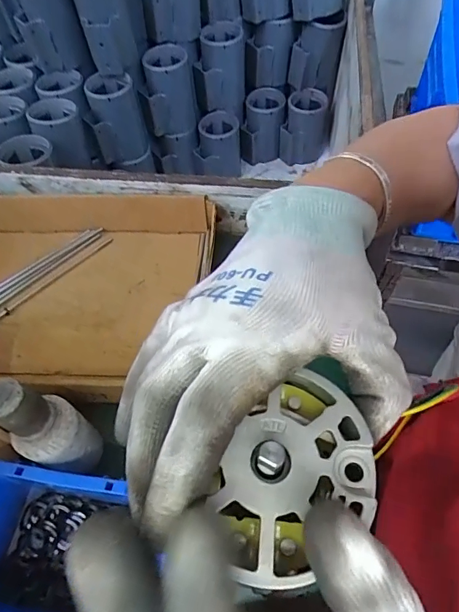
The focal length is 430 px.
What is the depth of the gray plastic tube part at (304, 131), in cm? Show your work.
Endpoints: (311, 88), (299, 164)
Physical span ≈ 16.6 cm
Apparent span = sqrt((311 - 299)^2 + (164 - 88)^2) = 77 px
Distance = focal length * physical span / apparent span = 430 * 16.6 / 77 = 92.7 cm
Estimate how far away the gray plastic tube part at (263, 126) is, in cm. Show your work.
Endpoints: (267, 87), (254, 165)
Physical span ≈ 17.0 cm
Apparent span = sqrt((267 - 254)^2 + (165 - 87)^2) = 79 px
Distance = focal length * physical span / apparent span = 430 * 17.0 / 79 = 92.5 cm
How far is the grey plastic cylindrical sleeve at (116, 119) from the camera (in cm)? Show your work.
Endpoints: (98, 72), (123, 164)
Physical span ≈ 17.0 cm
Apparent span = sqrt((123 - 98)^2 + (164 - 72)^2) = 95 px
Distance = focal length * physical span / apparent span = 430 * 17.0 / 95 = 76.9 cm
